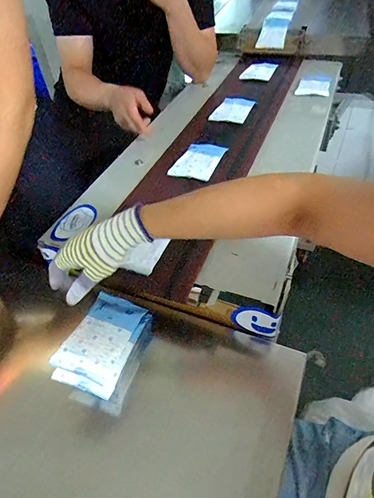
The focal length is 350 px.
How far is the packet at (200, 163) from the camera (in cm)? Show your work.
Edge pixels: (167, 175), (227, 148)
Physical span ≈ 13.9 cm
Apparent span = sqrt((227 - 167)^2 + (175 - 148)^2) = 66 px
Depth = focal length * physical span / apparent span = 350 * 13.9 / 66 = 73.7 cm
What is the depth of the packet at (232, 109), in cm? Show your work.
Edge pixels: (208, 120), (255, 102)
Physical span ≈ 13.0 cm
Apparent span = sqrt((255 - 208)^2 + (120 - 102)^2) = 50 px
Depth = focal length * physical span / apparent span = 350 * 13.0 / 50 = 91.0 cm
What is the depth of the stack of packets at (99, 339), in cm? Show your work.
Edge pixels: (122, 298), (76, 388)
Physical span ≈ 14.8 cm
Apparent span = sqrt((122 - 76)^2 + (388 - 298)^2) = 101 px
Depth = focal length * physical span / apparent span = 350 * 14.8 / 101 = 51.3 cm
